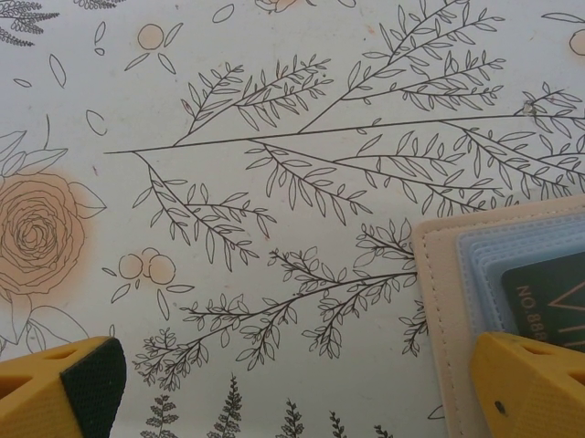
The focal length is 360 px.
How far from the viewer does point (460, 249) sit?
10.0 centimetres

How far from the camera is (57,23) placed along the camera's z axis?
0.125m

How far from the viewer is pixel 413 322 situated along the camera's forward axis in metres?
0.102

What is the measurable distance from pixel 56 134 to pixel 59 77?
0.020m

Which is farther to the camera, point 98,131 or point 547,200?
point 98,131

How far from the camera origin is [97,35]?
0.403 ft

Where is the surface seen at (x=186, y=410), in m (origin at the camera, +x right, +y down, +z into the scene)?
(-0.031, 0.058, 0.108)

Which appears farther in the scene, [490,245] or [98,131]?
[98,131]

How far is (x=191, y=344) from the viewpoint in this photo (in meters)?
0.109

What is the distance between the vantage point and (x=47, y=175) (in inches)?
4.75

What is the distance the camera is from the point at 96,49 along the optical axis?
0.122m

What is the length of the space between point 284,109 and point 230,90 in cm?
1.9

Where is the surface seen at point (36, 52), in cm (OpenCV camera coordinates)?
(-8.9, -5.9, 12.5)

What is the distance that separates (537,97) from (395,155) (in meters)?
0.044

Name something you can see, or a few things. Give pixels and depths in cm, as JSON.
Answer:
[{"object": "dark green credit card", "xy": [548, 306], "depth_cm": 9.3}, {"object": "card holder", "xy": [439, 292], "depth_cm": 10.1}]

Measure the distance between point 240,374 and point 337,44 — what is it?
10.5 centimetres

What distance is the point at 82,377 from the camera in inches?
3.07
